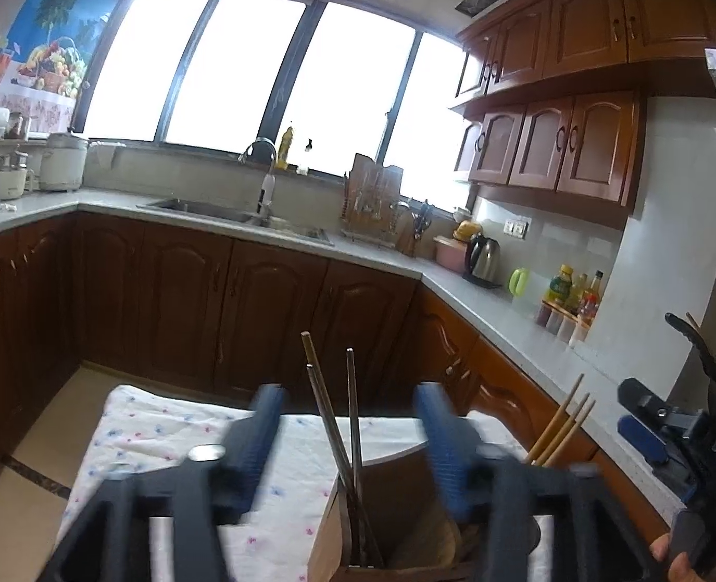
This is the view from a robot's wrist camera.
[request] Need to know the nearer one: the cloth-covered tabletop seen at column 179, row 437 or the kettle seen at column 484, row 257.
[reply] the cloth-covered tabletop
[request] Depth of the surface at column 183, row 445 from the viewer (metres)?
[reply] 0.30 m
[request] Tell which is farther away: the surface at column 506, row 110 or the surface at column 605, row 195.
[reply] the surface at column 506, row 110
[request] How far is the surface at column 398, row 177 from where the picture was taken (metres)?
[reply] 1.67 m
